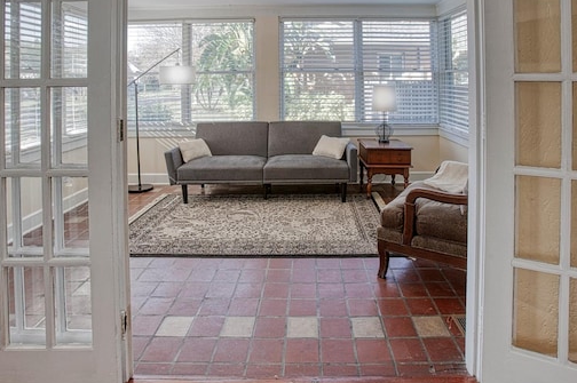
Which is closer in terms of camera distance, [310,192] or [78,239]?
[78,239]

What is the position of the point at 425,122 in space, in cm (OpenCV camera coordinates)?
(180, -91, 697)

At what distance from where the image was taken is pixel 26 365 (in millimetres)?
2062

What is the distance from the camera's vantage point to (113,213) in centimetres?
201

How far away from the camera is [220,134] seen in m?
6.57

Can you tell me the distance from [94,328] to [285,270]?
1.76 m

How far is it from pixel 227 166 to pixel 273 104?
4.67ft

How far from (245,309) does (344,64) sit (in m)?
4.61

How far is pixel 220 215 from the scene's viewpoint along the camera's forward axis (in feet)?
17.4

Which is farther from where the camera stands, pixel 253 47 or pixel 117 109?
pixel 253 47

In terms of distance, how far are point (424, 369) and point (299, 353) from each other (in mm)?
557

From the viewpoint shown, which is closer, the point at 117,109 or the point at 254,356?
the point at 117,109

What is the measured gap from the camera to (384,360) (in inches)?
94.6

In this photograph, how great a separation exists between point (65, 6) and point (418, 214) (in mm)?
2277

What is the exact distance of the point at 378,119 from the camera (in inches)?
274

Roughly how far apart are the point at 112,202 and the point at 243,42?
5.20 m

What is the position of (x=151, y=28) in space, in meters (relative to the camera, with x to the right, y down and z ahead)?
(-1.78, -2.13, 6.80)

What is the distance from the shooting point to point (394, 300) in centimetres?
311

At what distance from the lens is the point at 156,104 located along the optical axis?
6987 millimetres

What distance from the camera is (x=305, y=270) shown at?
3645mm

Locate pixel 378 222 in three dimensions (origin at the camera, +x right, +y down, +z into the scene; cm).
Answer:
(82, 28, 487)

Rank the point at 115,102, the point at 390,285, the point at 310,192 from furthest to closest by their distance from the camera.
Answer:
1. the point at 310,192
2. the point at 390,285
3. the point at 115,102

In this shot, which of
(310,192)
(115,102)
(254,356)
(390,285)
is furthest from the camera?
(310,192)
